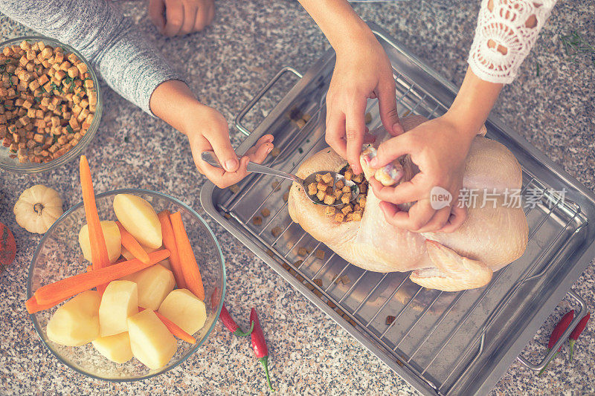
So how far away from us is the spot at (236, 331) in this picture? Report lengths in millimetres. 797
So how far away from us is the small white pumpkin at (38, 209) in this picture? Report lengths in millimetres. 796
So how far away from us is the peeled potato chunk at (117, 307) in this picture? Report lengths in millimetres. 695
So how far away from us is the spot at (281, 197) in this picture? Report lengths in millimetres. 828
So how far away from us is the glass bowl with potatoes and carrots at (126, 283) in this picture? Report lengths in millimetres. 709
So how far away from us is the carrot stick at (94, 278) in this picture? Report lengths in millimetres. 717
